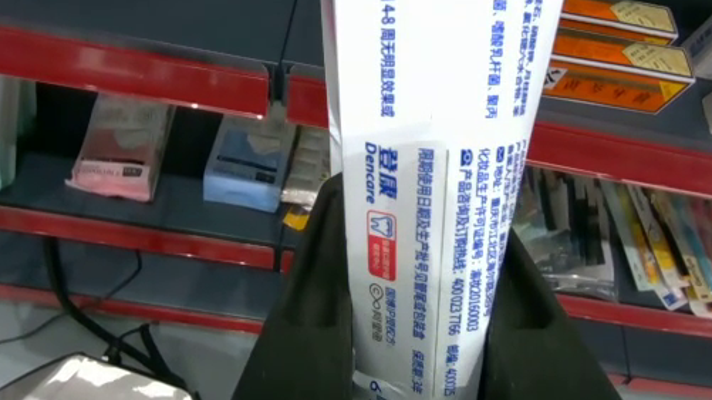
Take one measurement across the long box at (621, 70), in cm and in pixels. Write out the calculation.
Real size ~ 5.3 cm
Edge pixels: (615, 107), (626, 40)
Size in the image = sqrt((626 - 615)**2 + (107 - 40)**2) = 68 px
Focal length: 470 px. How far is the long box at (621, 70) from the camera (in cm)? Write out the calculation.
Depth = focal length * real size / size in the image = 470 * 5.3 / 68 = 36.6 cm
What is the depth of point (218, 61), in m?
0.362
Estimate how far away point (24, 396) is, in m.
0.872
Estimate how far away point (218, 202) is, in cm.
75.6
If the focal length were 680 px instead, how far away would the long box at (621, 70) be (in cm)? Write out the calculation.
Depth = focal length * real size / size in the image = 680 * 5.3 / 68 = 53.0 cm
